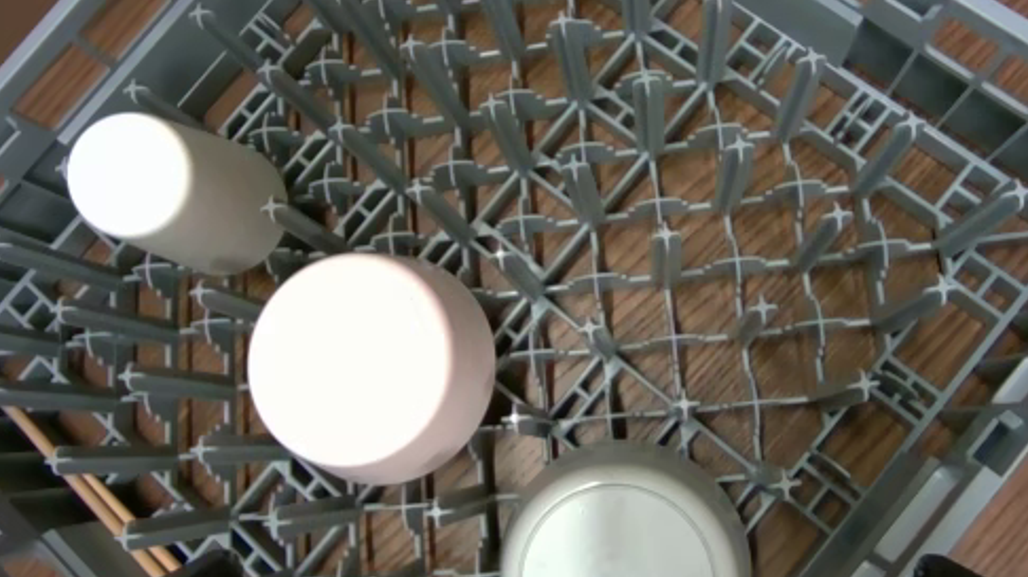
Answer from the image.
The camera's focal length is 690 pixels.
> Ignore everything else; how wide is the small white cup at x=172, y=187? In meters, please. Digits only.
0.062
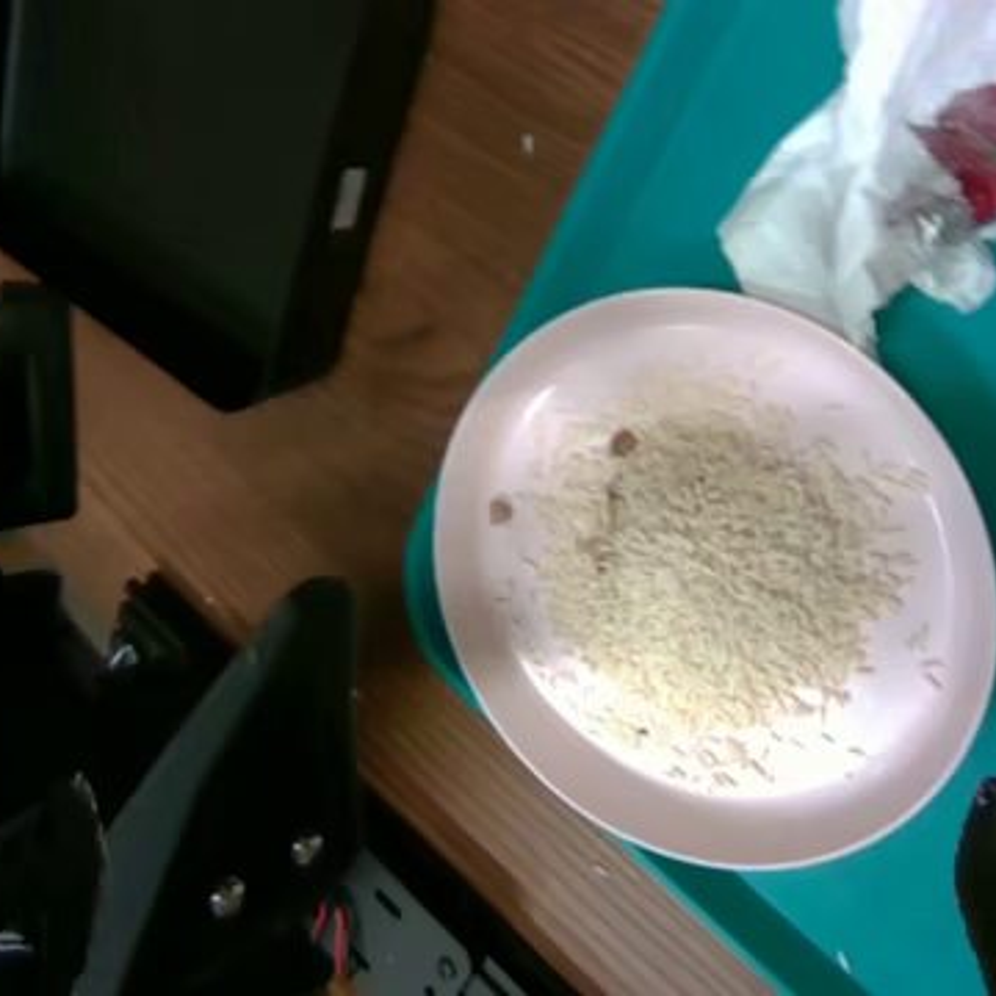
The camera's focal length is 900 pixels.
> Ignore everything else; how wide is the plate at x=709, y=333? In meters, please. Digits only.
0.185
